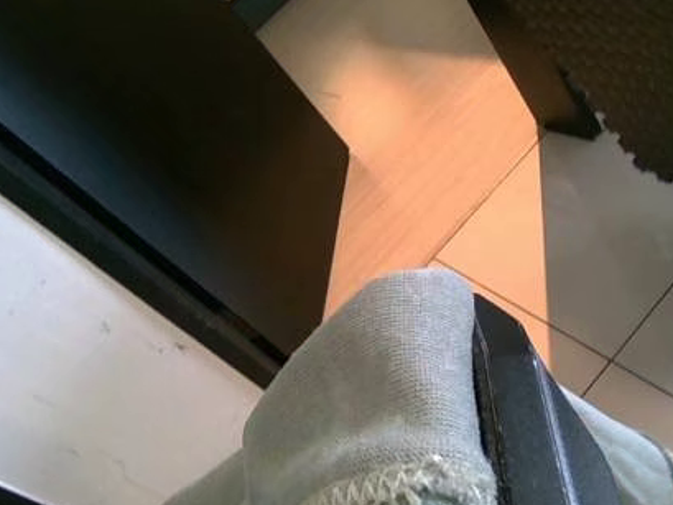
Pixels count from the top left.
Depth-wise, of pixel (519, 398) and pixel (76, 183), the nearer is pixel (519, 398).
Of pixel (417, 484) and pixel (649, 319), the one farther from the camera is pixel (649, 319).
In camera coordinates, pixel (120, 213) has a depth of 105.6 cm.
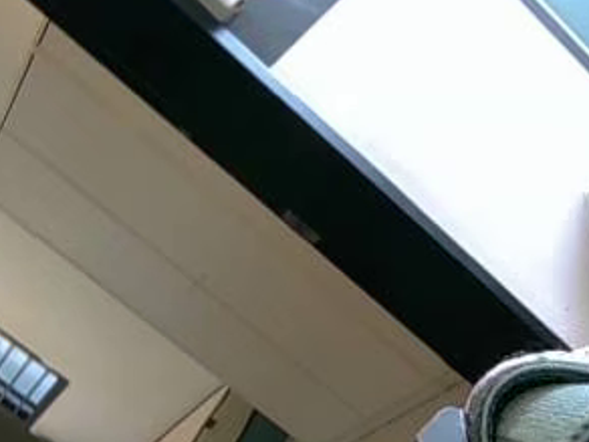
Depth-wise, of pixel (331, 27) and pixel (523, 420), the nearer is pixel (523, 420).
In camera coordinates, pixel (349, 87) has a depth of 128.9 cm.
